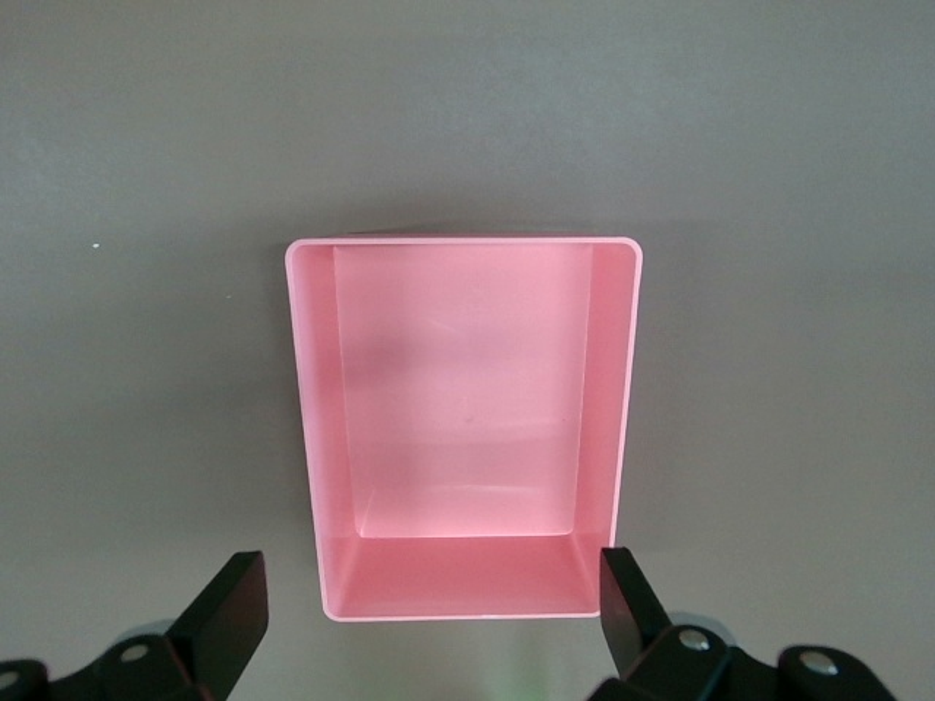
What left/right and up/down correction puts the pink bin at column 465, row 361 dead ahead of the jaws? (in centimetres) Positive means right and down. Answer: 0.9, -1.2
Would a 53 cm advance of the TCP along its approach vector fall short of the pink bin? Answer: No.
